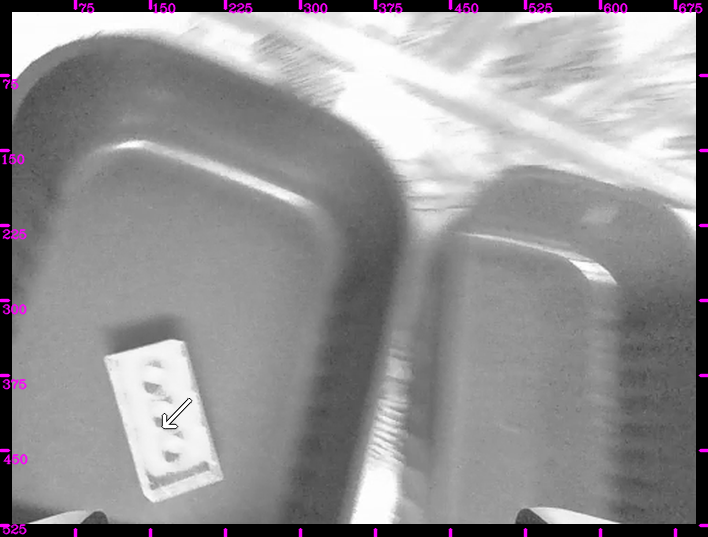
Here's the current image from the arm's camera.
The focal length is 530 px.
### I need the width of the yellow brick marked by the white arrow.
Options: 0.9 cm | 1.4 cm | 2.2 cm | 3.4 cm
3.4 cm

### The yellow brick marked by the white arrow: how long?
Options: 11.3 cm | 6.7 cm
6.7 cm

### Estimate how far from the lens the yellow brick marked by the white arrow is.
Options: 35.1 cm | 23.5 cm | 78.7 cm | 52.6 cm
23.5 cm

